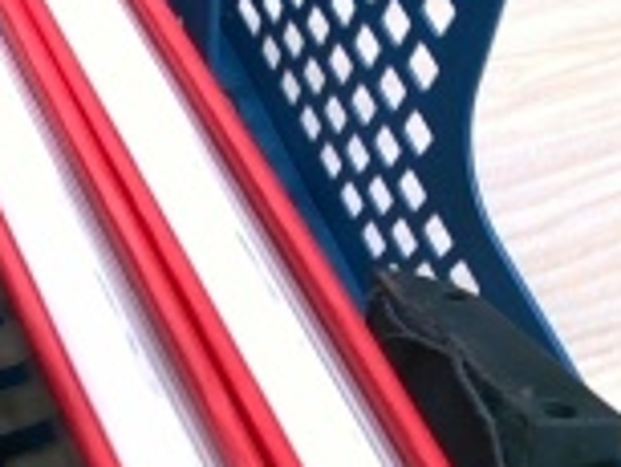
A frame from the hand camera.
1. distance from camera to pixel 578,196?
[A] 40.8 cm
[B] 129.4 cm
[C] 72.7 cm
A
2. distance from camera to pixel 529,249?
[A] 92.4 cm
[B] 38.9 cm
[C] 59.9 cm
B
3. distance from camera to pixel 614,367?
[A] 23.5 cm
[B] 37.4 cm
B
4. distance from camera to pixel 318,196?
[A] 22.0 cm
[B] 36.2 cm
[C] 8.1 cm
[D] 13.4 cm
B
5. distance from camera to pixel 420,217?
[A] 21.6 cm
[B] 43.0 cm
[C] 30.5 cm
C
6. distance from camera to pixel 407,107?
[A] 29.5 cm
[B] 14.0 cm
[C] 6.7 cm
A
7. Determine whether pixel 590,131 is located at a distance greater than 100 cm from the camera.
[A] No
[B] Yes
A
